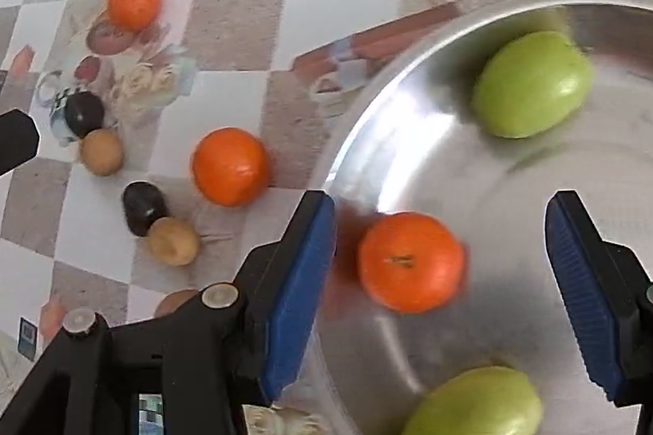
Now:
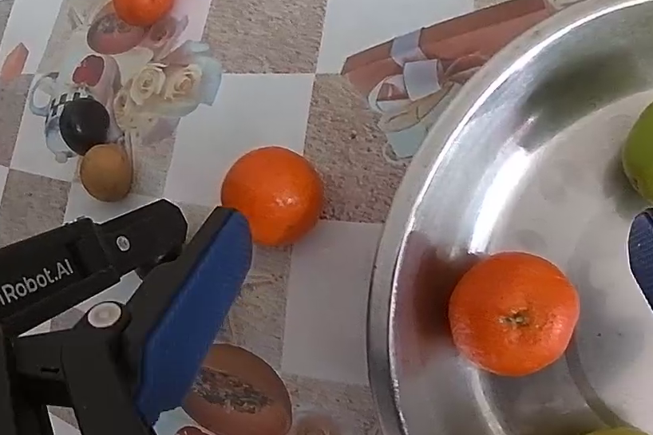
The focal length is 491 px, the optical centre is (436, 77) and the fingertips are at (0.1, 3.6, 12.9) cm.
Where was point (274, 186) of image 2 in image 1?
[230, 157]
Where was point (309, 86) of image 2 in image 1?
[264, 81]
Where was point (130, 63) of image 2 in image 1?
[122, 62]
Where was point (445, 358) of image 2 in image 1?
[359, 300]
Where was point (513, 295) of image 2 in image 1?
[402, 243]
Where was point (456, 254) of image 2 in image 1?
[366, 213]
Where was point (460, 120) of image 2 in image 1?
[368, 104]
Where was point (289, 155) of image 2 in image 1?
[244, 134]
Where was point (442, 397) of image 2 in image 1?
[358, 334]
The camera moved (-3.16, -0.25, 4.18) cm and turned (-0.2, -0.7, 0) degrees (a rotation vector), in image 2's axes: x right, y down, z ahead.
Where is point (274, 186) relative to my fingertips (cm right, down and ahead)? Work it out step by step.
Same point in image 1: (230, 157)
Lens distortion: too large to triangulate
Depth ≈ 14.9 cm
Right of the camera ≈ -5.2 cm
Down from the camera ≈ 3.5 cm
From the fingertips = (right, down, depth) - fingertips = (-5.2, 3.5, 14.9) - (0.1, 3.6, 12.9) = (-5.3, -0.1, 2.0) cm
If I closed now, would that point be between the fingertips? no
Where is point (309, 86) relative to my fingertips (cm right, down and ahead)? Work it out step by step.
Same point in image 1: (264, 81)
Lens distortion: too large to triangulate
Depth ≈ 19.8 cm
Right of the camera ≈ -5.3 cm
Down from the camera ≈ 0.4 cm
From the fingertips = (right, down, depth) - fingertips = (-5.3, 0.4, 19.8) - (0.1, 3.6, 12.9) = (-5.4, -3.2, 6.9) cm
If I closed now, would that point be between the fingertips? no
